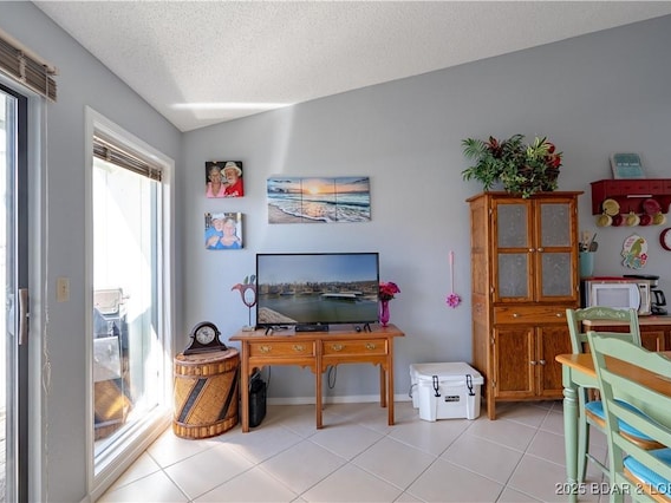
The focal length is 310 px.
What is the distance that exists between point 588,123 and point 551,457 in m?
2.88

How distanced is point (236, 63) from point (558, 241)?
9.05 feet

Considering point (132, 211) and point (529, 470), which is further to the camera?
point (132, 211)

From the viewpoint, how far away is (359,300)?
257 cm

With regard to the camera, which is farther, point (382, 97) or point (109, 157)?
point (382, 97)

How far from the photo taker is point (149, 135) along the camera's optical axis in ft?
7.84

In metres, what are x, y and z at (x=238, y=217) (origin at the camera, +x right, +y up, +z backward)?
(-0.87, 0.30, -2.87)

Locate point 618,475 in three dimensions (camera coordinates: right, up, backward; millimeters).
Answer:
(1093, -864, -1175)

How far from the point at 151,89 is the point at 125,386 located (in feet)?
6.84

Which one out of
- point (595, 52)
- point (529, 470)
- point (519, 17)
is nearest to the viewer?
point (529, 470)

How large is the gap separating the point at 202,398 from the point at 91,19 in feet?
7.63

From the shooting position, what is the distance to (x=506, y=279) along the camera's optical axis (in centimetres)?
250

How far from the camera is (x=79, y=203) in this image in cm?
172

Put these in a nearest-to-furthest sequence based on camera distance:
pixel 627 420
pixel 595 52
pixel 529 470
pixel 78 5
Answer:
pixel 627 420 → pixel 78 5 → pixel 529 470 → pixel 595 52

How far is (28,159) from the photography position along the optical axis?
1486 millimetres

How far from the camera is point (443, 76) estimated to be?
2909mm

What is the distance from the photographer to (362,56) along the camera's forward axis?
237 centimetres

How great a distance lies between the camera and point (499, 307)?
8.16ft

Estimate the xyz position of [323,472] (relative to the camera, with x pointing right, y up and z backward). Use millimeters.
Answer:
(-71, -1339, -1906)

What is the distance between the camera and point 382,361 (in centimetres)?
243

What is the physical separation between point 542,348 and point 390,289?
1298 millimetres

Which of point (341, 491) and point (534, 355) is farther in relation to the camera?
point (534, 355)

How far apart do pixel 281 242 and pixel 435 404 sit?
1869 millimetres
